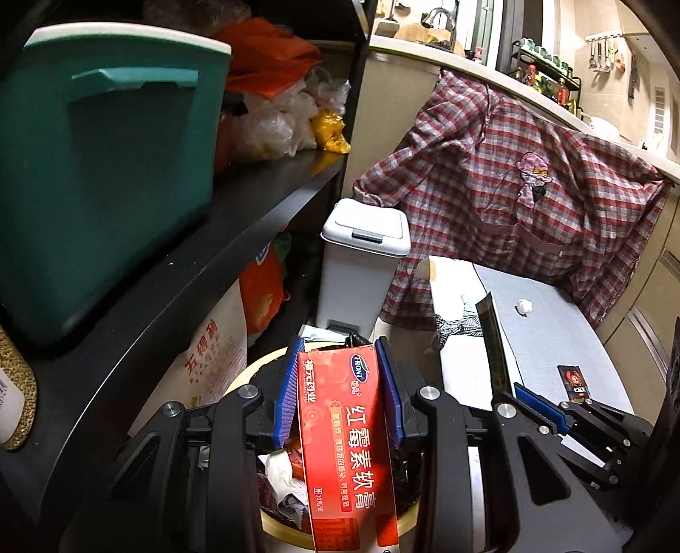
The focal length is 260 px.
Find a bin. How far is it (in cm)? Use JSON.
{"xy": [366, 238], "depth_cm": 53.1}
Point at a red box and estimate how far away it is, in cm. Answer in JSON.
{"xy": [345, 450], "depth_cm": 8.4}
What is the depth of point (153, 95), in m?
0.092
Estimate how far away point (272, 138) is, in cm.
38.1
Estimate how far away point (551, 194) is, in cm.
51.2
